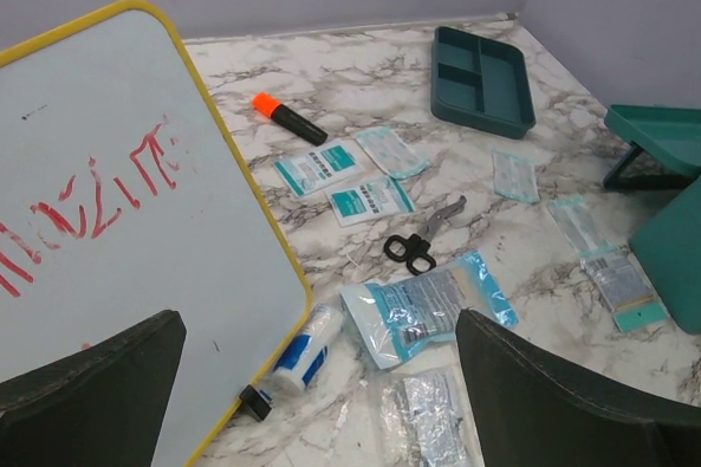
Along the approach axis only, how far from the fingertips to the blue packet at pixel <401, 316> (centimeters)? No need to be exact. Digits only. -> 17
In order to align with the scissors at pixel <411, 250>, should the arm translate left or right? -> right
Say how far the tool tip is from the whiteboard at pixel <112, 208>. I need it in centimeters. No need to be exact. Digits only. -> 19
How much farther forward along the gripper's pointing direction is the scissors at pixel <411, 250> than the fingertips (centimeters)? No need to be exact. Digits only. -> 26
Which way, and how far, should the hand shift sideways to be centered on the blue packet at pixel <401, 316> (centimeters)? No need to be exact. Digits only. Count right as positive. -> +7
